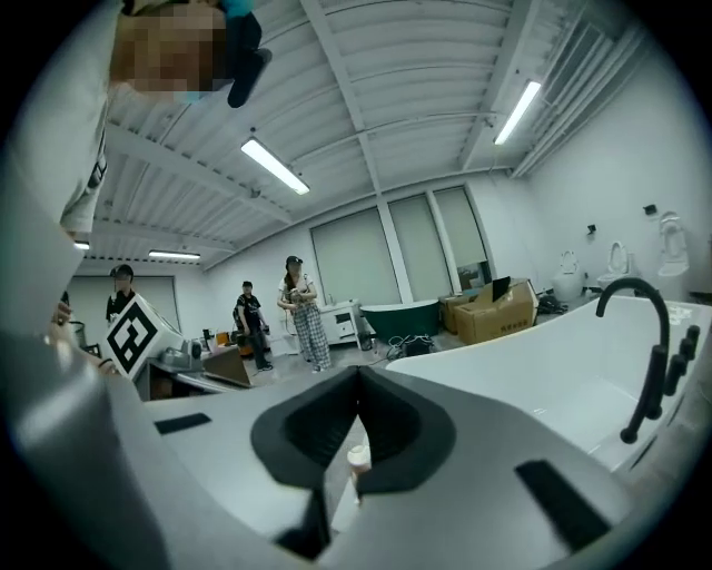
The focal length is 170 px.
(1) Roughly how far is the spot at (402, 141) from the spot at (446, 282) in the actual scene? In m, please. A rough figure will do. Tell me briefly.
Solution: ~2.6 meters
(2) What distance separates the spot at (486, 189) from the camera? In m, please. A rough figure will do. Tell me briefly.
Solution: About 2.7 meters from the camera.
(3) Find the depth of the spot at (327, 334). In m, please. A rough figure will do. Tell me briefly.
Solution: Around 3.1 meters.
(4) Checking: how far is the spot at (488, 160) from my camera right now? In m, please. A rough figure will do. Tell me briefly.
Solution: Somewhere near 2.4 meters.
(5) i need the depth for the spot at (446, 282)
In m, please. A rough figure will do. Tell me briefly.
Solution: Close to 3.1 meters.
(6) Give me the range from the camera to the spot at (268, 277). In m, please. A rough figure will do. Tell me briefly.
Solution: Around 3.9 meters.
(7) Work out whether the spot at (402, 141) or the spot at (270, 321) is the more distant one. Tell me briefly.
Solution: The spot at (270, 321), by depth.
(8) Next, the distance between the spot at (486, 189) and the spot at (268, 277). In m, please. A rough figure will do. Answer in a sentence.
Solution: I'd say 5.3 meters.
